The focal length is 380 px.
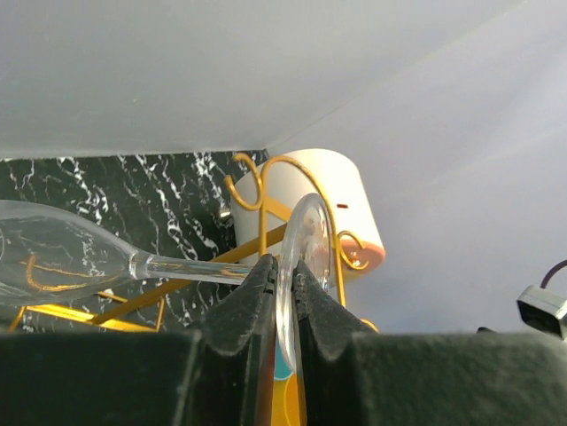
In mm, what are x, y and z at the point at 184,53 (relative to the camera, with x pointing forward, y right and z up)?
(438, -112, 181)

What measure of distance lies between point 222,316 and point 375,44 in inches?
26.01

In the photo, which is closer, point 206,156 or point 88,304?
point 88,304

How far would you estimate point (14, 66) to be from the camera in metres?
0.343

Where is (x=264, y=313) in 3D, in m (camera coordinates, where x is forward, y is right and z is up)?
(0.091, -0.005, -0.024)

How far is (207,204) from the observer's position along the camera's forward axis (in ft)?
2.329

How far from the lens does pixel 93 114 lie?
0.468m

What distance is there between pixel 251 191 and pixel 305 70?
0.710 ft

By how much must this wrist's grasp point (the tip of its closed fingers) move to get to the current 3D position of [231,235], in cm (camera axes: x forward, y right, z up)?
(58.0, -9.8, -2.4)

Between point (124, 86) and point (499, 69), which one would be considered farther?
point (499, 69)

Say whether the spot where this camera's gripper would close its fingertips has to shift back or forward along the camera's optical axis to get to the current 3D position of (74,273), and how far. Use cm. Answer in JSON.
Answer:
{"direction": "forward", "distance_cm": 3.1}

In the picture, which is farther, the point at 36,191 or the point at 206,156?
the point at 206,156

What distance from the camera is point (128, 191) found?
1.899ft

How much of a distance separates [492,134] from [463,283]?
0.320m

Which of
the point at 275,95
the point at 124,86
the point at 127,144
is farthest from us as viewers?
the point at 275,95

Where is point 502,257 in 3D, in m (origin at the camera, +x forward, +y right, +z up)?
(0.781, 0.455, -0.093)

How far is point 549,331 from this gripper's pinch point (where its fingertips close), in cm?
36.2

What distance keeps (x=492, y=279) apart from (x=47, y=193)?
0.819m

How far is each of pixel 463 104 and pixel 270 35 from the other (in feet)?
1.593

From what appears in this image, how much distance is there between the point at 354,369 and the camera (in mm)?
31

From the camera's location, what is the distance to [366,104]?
87.1cm

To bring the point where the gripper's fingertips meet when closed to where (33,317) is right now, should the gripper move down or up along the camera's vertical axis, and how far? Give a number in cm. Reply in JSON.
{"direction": "down", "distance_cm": 9.2}

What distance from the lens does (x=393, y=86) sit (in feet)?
2.747

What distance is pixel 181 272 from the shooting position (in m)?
0.168

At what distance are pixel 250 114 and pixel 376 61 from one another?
0.258 m

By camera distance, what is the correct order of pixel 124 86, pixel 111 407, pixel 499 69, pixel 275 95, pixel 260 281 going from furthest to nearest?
pixel 499 69 → pixel 275 95 → pixel 124 86 → pixel 260 281 → pixel 111 407

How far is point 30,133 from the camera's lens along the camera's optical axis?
447mm
